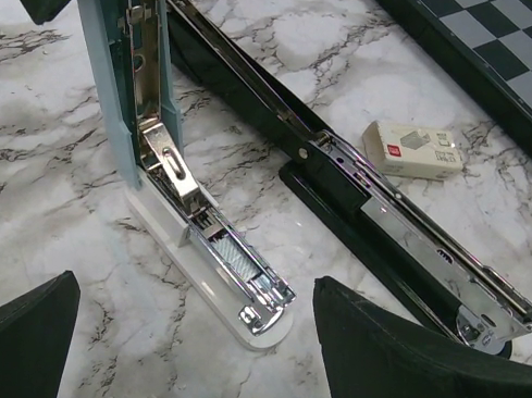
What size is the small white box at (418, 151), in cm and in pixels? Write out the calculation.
Physical size ≈ 5.9 cm
Endpoints: (365, 145), (461, 157)
Apparent size = √((461 - 365)² + (157 - 145)²) = 97 px
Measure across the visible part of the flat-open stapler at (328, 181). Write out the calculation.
Physical size ≈ 3.8 cm
Endpoints: (308, 205), (356, 151)
Apparent size = √((356 - 308)² + (205 - 151)²) = 72 px
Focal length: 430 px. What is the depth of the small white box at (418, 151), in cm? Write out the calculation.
Depth = focal length · physical size / apparent size = 430 · 5.9 / 97 = 26.2 cm
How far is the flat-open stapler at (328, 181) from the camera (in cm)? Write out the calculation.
Depth = focal length · physical size / apparent size = 430 · 3.8 / 72 = 22.7 cm
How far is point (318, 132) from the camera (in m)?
0.235
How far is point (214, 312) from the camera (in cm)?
19.9
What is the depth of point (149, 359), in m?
0.183
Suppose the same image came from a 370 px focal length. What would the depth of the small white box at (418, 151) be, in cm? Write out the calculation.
Depth = focal length · physical size / apparent size = 370 · 5.9 / 97 = 22.5 cm
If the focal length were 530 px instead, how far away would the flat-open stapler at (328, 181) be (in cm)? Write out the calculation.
Depth = focal length · physical size / apparent size = 530 · 3.8 / 72 = 28.0 cm
